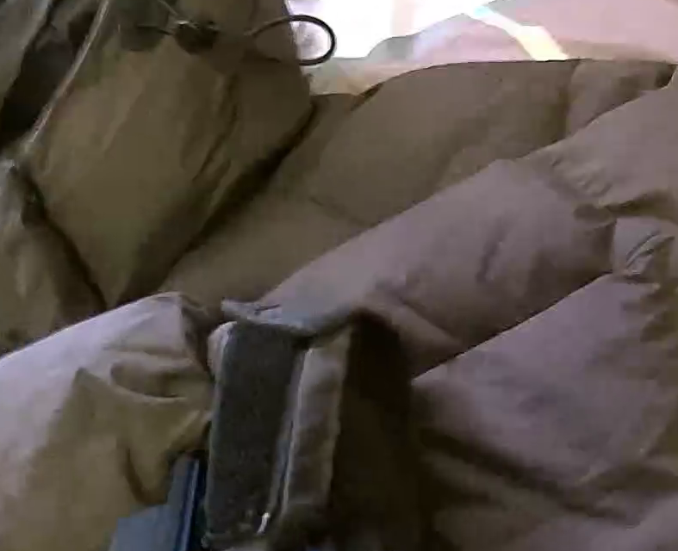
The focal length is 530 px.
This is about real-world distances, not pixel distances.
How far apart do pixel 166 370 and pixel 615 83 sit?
26.5cm

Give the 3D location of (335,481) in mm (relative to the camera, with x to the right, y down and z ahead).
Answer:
(0, 35, 85)

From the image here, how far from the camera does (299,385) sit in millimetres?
90

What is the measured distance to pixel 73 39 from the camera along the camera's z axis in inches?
11.66

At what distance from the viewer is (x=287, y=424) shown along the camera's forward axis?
0.087 metres

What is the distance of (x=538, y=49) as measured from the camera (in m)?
0.290

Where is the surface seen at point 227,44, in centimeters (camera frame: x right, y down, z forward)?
(-5.1, -11.7, 24.3)

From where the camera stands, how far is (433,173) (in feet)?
0.841

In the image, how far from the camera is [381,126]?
0.276m

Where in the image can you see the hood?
(116, 58)

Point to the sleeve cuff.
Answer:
(263,427)

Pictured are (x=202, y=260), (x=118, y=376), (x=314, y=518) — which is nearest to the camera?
(x=314, y=518)

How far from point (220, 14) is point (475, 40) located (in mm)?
160

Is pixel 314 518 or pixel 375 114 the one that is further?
pixel 375 114

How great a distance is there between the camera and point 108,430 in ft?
0.336

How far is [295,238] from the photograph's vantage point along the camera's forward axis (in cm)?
25.6

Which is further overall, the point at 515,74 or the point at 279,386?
the point at 515,74

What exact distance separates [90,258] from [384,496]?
20.0 cm
